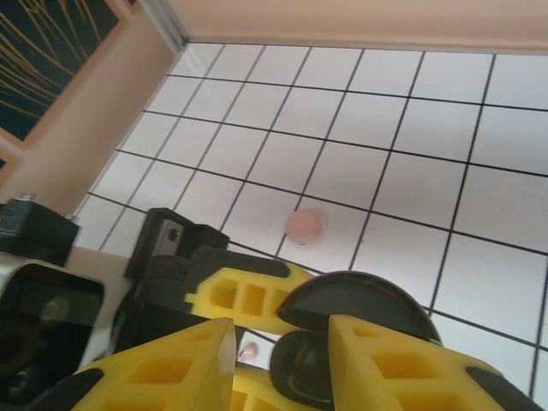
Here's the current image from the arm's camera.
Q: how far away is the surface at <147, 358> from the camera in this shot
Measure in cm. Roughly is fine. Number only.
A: 7
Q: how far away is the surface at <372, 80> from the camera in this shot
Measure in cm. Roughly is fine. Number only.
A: 55
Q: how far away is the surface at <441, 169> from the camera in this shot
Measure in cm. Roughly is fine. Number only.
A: 45
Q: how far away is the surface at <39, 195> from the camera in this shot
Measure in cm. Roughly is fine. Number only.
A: 62
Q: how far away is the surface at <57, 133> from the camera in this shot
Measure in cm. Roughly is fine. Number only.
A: 62
